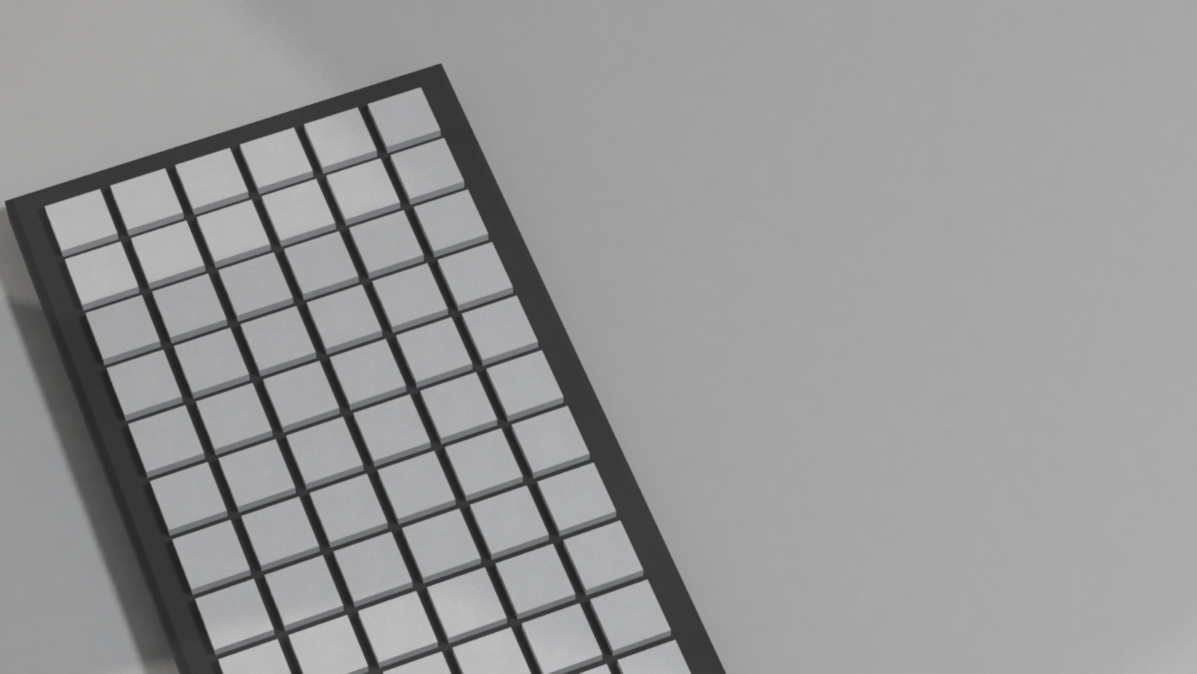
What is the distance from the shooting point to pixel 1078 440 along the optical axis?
3.259 ft

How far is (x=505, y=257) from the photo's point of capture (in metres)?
1.01

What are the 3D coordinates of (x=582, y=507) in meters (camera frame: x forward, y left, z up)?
(0.963, 0.004, -0.045)

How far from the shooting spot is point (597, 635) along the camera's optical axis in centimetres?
94.6

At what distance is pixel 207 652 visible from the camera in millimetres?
943

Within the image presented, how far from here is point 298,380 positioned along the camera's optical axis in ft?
3.23

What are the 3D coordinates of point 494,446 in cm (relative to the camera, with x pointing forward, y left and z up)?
(97.3, 2.8, -2.9)

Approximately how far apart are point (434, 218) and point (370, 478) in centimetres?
8.3

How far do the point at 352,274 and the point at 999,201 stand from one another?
0.608ft

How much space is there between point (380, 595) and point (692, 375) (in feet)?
0.37

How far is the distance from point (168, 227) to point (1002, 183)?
0.23m

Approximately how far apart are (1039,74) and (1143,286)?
3.04 inches

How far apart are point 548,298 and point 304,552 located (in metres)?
0.10

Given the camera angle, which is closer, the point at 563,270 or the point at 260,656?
the point at 260,656

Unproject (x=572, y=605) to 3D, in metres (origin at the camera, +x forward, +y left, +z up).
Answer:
(0.950, 0.007, -0.070)

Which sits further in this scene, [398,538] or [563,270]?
[563,270]

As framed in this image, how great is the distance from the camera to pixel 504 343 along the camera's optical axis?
3.250ft

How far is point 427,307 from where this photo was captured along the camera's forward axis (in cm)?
99.7

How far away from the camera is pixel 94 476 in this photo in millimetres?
988

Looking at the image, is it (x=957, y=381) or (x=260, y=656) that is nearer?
(x=260, y=656)

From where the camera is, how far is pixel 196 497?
37.98 inches
